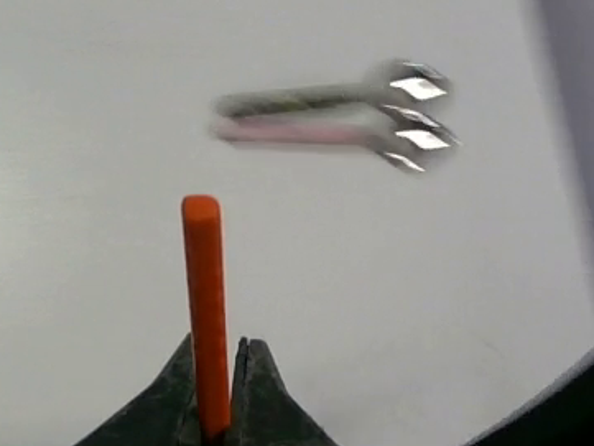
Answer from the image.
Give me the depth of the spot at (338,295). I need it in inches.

about 18 in

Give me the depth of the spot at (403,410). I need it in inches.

about 18 in

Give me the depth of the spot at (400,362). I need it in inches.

about 19 in

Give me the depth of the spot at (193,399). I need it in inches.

about 4 in

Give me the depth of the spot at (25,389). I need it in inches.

about 12 in

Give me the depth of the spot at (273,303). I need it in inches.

about 16 in

